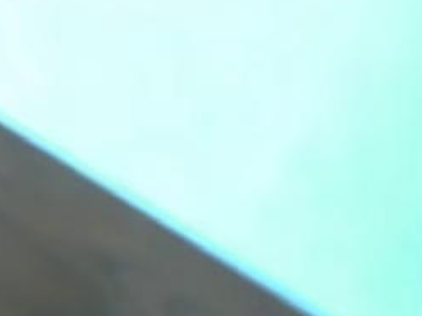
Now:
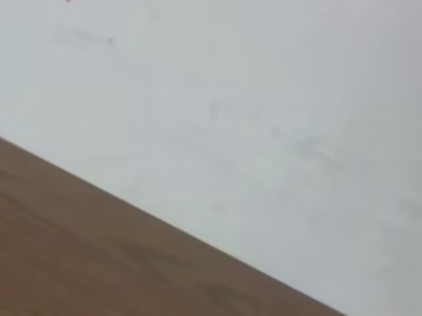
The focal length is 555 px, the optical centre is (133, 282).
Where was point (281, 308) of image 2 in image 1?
out of view
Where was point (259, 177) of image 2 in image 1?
[242, 191]
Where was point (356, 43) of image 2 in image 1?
[350, 74]
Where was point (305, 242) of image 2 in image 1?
[285, 255]
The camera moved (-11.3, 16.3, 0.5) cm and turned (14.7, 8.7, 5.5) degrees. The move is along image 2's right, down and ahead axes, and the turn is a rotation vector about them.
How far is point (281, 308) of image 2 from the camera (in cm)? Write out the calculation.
Match in image 1: out of view, so can't triangulate
Estimated depth ≈ 58.4 cm
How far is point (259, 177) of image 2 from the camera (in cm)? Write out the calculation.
Match in image 1: (242, 191)
Lens distortion: small
Corrected for the turn = (242, 191) rotated by (-14.7, -8.7, -5.5) degrees = (153, 329)
Disparity in y = 329 - 177 = 152 px
Pixels from centre = 329 - 282 = 47 px
Depth = (focal length × move down - pixels from centre × move ahead) / disparity = (555 × 16.3 - 47 × 0.5) / 152 = (9046.5 - 23.5) / 152 = 9023 / 152 = 59.4 cm
